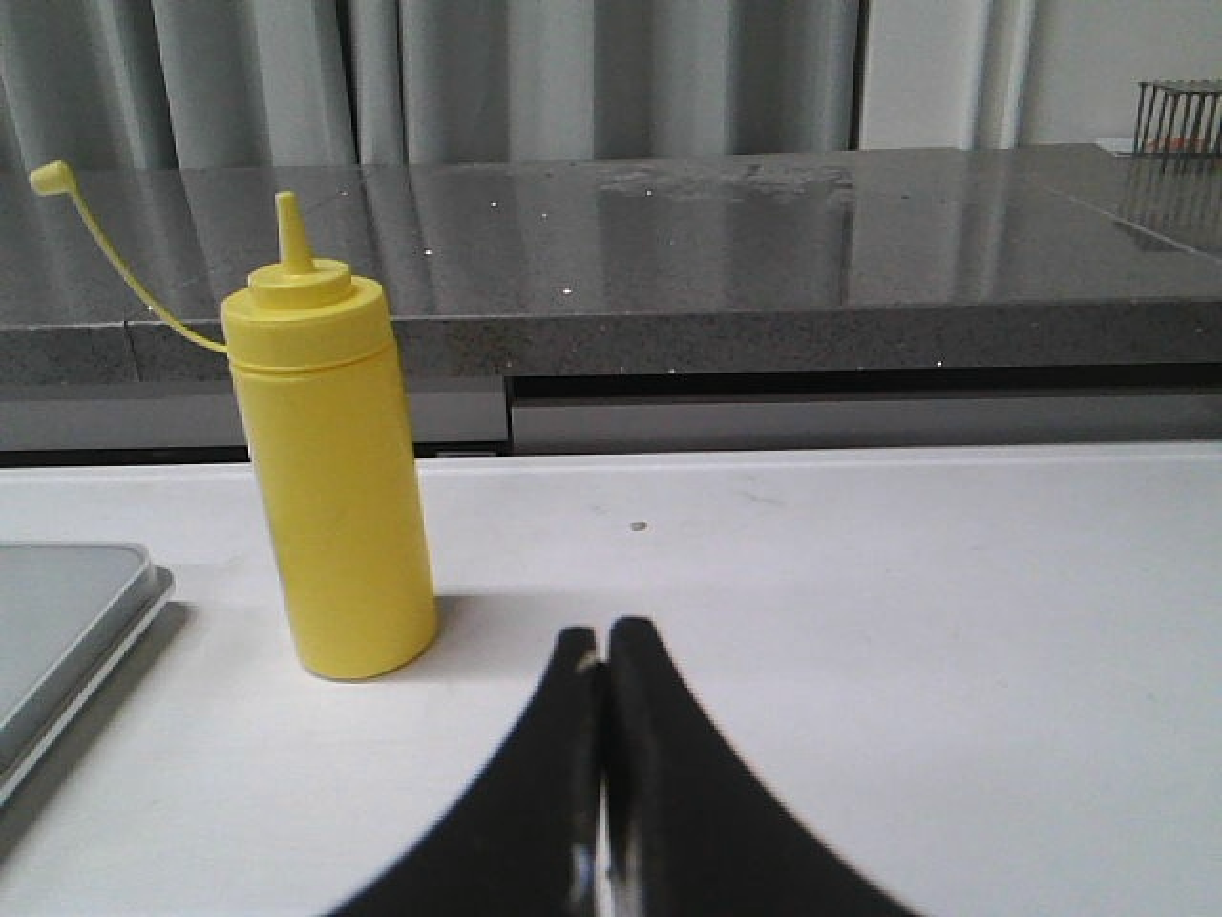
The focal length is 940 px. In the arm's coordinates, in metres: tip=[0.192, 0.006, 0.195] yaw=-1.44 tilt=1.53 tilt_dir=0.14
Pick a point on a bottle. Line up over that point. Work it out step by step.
Bottle: at (337, 478)
Spot straight below the gripper: below the image
Offset right in the image ≈ -0.112 m
Offset up in the image ≈ 0.230 m
Image right, in the arm's axes = (cos(yaw), sin(yaw)) = (cos(-1.44), sin(-1.44)) = (0.130, -0.991)
Image up, in the arm's axes = (-sin(yaw), cos(yaw)) = (0.991, 0.130)
Move = offset right × image right + offset up × image up = -0.112 × (0.130, -0.991) + 0.230 × (0.991, 0.130) = (0.213, 0.141) m
New position = tip + move = (0.192, 0.006) + (0.213, 0.141) = (0.405, 0.147) m
Distance to move = √(0.213² + 0.141²) = 0.255 m
Already lined up (within 0.02 m)? 0.255 ≥ 0.02, so no
